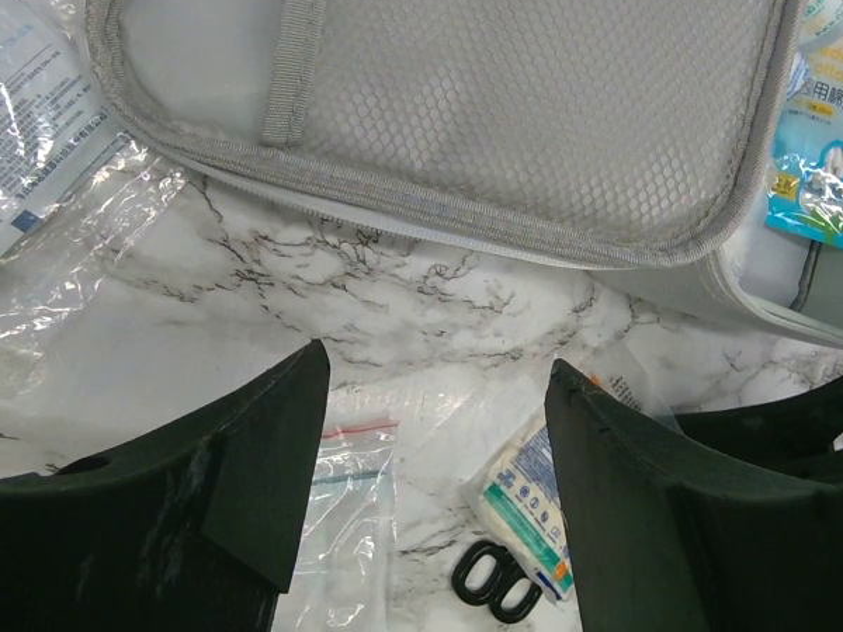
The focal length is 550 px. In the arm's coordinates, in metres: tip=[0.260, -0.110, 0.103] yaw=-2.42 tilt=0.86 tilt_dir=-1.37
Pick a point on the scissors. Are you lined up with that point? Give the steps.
Scissors: pixel (507, 572)
Where the gripper would land if it went straight down: (328, 318)
Gap right in the picture: about 0.092 m
Gap up in the picture: about -0.148 m
Picture right, in the arm's axes = (cos(yaw), sin(yaw)) = (cos(-2.42), sin(-2.42)) = (-0.751, -0.661)
Picture up, in the arm's axes = (-sin(yaw), cos(yaw)) = (0.661, -0.751)
Move = gap right * picture right + gap up * picture up = 0.092 * (-0.751, -0.661) + (-0.148) * (0.661, -0.751) = (-0.167, 0.050) m
Goal = tip + move = (0.260, -0.110) + (-0.167, 0.050) = (0.093, -0.060) m
Length of the move = sqrt((-0.167)^2 + 0.050^2) = 0.174 m
Lined up (within 0.02 m)? 0.174 >= 0.02, so no
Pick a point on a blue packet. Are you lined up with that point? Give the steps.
Blue packet: pixel (835, 127)
Where the gripper would land if it went straight down: (328, 318)
Gap right in the picture: about 0.305 m
Gap up in the picture: about 0.094 m
Picture right, in the arm's axes = (cos(yaw), sin(yaw)) = (cos(-2.42), sin(-2.42)) = (-0.751, -0.661)
Picture up, in the arm's axes = (-sin(yaw), cos(yaw)) = (0.661, -0.751)
Move = gap right * picture right + gap up * picture up = 0.305 * (-0.751, -0.661) + 0.094 * (0.661, -0.751) = (-0.167, -0.272) m
Goal = tip + move = (0.260, -0.110) + (-0.167, -0.272) = (0.093, -0.382) m
Length of the move = sqrt((-0.167)^2 + (-0.272)^2) = 0.319 m
Lined up (within 0.02 m)? 0.319 >= 0.02, so no
